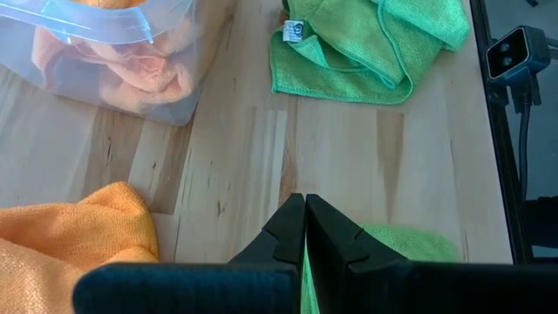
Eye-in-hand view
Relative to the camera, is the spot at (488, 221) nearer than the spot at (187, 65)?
no
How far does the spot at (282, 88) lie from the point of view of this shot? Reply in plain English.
The spot at (282, 88) sits about 282 mm away.
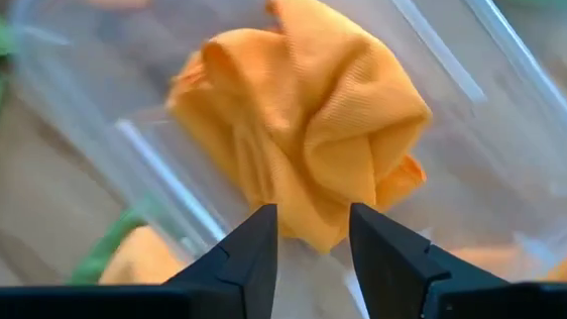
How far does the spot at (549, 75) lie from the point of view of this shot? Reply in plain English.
The spot at (549, 75) sits about 306 mm away.
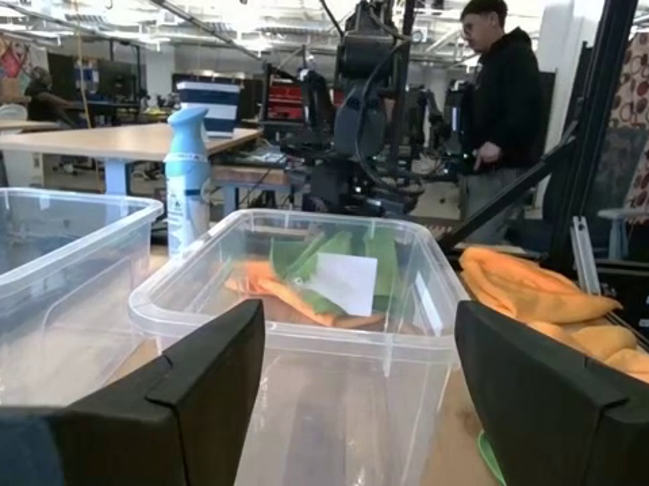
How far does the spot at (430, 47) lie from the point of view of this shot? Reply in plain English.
The spot at (430, 47) sits about 4193 mm away.
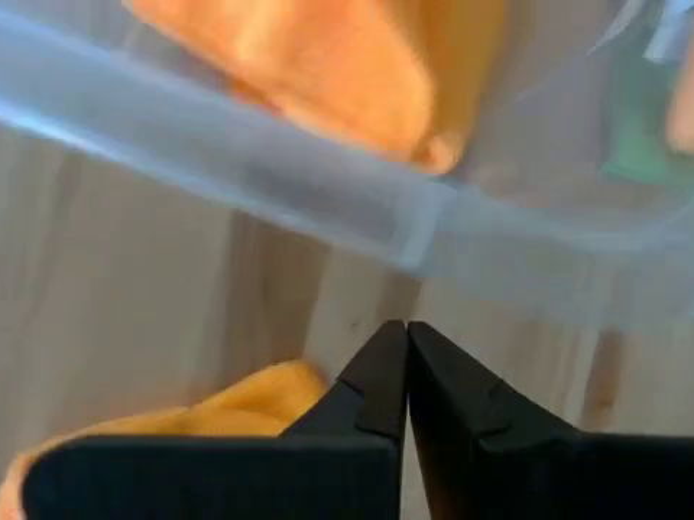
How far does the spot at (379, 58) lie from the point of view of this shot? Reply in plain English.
The spot at (379, 58) sits about 148 mm away.
